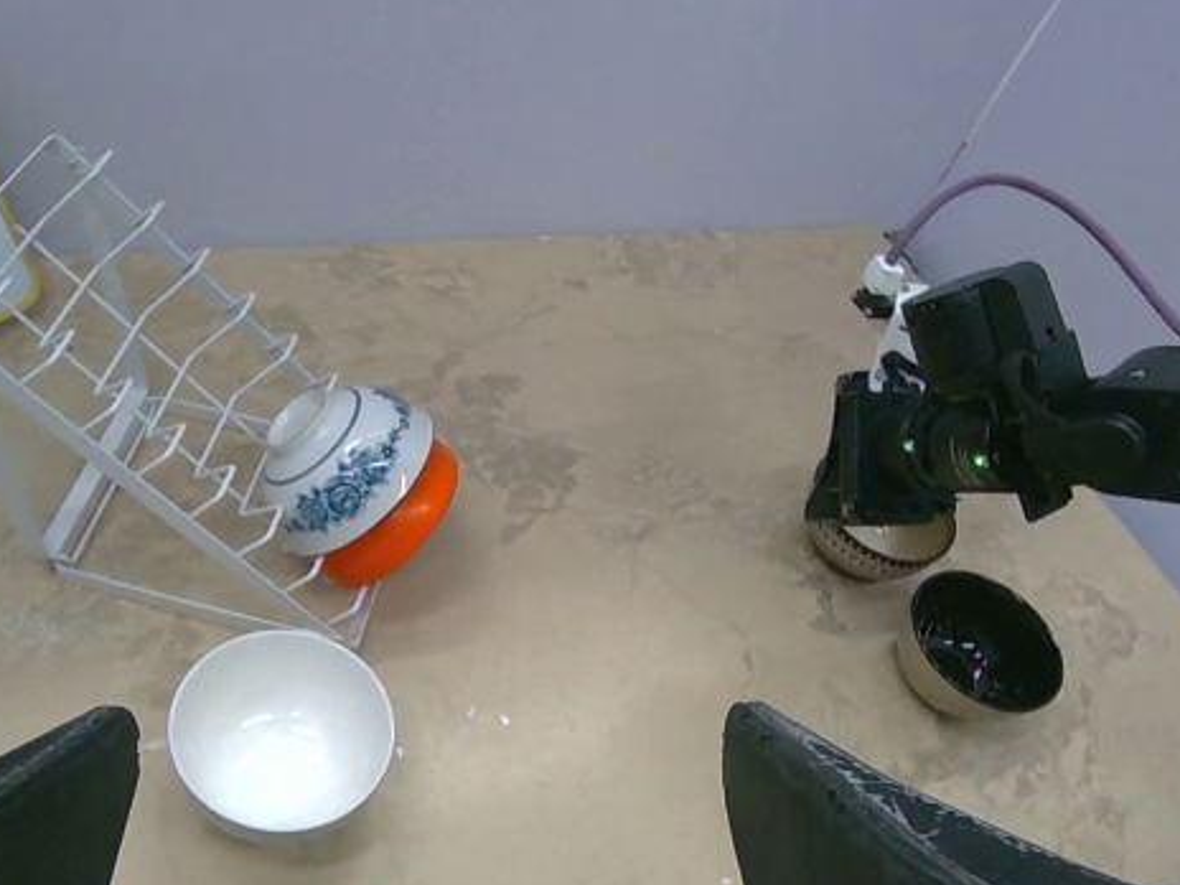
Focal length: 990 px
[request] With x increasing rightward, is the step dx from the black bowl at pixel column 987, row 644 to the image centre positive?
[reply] no
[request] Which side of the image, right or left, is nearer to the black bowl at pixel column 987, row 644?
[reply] right
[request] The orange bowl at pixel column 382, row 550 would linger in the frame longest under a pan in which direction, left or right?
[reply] left
